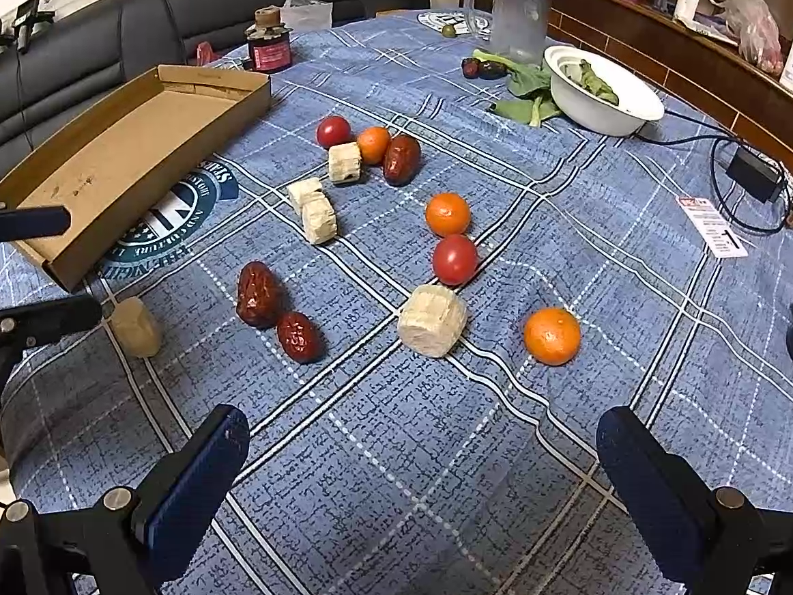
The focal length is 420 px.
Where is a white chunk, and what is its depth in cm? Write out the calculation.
Position in the image: (434, 314)
Opposite edges: (411, 348), (452, 292)
Apparent span = sqrt((452 - 411)**2 + (348 - 292)**2) = 69 px
Physical span ~ 3.8 cm
Depth = focal length * physical span / apparent span = 420 * 3.8 / 69 = 23.1 cm
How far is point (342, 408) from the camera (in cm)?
21.3
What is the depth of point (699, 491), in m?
0.063
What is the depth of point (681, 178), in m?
0.381
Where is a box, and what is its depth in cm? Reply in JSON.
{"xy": [111, 163], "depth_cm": 33.6}
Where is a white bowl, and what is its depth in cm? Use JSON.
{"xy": [639, 105], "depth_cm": 41.1}
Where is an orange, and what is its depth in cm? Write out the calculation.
Position in the image: (551, 333)
Opposite edges: (552, 307), (552, 365)
Apparent span = 365 - 307 = 58 px
Physical span ~ 3.3 cm
Depth = focal length * physical span / apparent span = 420 * 3.3 / 58 = 23.9 cm
